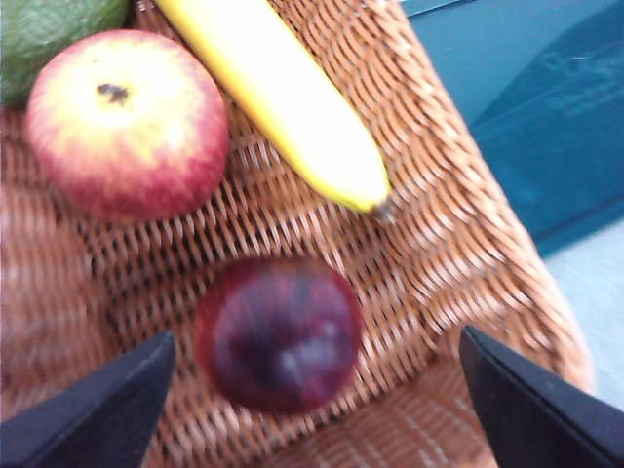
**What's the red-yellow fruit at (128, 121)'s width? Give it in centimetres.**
6.6 cm.

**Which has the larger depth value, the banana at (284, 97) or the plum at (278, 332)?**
The banana.

